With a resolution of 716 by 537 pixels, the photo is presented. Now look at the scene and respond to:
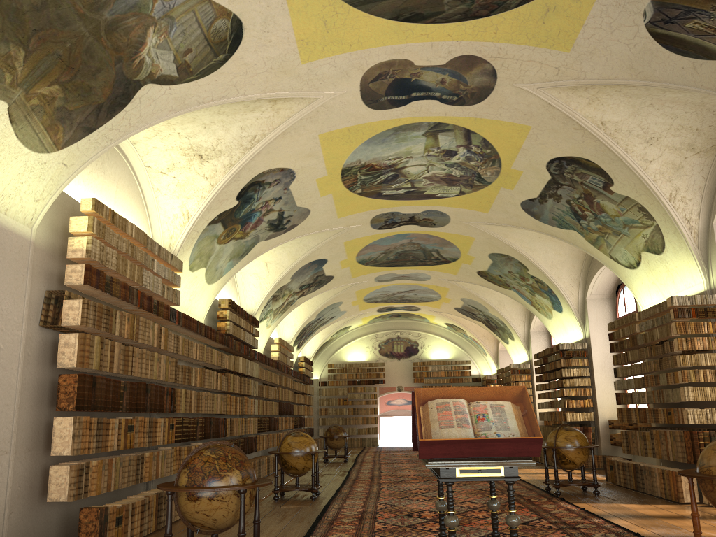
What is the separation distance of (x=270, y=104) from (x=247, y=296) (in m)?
10.3

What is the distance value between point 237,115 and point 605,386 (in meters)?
14.3

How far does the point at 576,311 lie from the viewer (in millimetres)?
20078

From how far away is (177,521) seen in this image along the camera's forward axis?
34.8 ft

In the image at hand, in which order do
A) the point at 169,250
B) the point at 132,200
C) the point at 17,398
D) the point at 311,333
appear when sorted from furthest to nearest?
the point at 311,333 → the point at 169,250 → the point at 132,200 → the point at 17,398

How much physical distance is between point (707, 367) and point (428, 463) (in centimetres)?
875

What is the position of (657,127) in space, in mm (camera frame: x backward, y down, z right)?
(-11329, -2801, 5475)

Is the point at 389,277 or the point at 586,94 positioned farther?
the point at 389,277

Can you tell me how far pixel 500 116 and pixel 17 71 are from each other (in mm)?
8464

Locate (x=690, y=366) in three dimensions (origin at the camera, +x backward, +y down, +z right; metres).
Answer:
(-11.74, 1.61, 6.29)

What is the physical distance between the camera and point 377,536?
28.5 ft

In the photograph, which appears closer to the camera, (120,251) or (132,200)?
(120,251)

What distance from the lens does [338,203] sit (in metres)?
16.4

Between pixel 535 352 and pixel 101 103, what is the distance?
75.2 ft

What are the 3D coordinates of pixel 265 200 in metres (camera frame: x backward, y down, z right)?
(-14.20, -1.85, -2.12)

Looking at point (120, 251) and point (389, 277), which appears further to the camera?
point (389, 277)

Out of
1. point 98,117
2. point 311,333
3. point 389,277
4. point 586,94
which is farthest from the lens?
point 311,333

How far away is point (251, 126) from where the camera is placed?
1142 cm

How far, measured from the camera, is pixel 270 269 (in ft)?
65.1

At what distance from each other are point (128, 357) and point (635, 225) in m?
10.8

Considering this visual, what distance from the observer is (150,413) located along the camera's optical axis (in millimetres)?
12300

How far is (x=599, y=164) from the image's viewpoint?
12585 mm

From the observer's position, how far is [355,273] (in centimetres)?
2447
